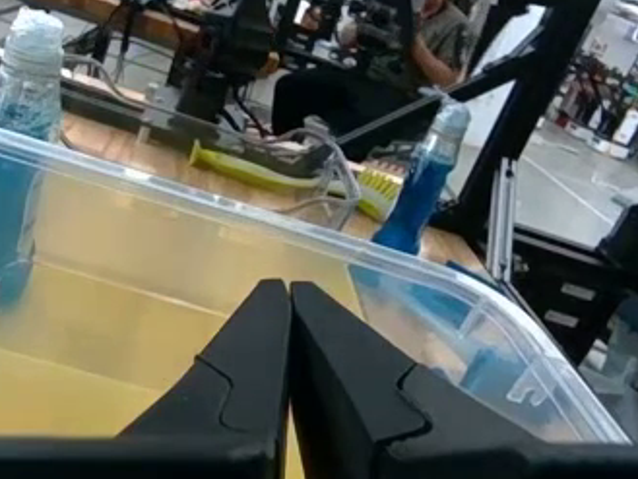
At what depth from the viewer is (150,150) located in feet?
2.409

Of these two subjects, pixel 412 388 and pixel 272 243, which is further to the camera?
pixel 272 243

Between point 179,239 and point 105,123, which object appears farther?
point 105,123

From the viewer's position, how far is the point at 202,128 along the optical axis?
0.736 meters

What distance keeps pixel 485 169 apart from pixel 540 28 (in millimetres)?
187

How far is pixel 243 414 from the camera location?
0.062 meters

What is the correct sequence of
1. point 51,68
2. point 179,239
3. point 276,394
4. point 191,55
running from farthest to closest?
1. point 191,55
2. point 51,68
3. point 179,239
4. point 276,394

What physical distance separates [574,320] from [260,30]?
0.685 meters

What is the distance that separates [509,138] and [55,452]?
2.777 ft

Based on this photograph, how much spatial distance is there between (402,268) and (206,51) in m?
0.536

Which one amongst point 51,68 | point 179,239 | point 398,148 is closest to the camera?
point 179,239

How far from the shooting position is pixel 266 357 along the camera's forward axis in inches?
2.99

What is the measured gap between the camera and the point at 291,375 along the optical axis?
87mm

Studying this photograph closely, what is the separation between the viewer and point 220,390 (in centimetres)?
6.7

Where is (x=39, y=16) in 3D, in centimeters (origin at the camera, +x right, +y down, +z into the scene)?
(-15.5, -12.4, 32.6)

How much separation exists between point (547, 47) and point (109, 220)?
0.691m

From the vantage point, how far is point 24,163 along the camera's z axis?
0.205m

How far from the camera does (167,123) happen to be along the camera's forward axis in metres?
0.738

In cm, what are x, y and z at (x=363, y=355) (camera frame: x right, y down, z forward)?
(0.5, 1.4, 7.9)

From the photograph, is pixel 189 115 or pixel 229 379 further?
pixel 189 115

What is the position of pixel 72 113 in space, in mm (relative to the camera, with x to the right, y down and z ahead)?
(-321, -164, 779)

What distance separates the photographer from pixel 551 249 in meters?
1.004

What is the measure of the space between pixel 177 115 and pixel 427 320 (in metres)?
0.561
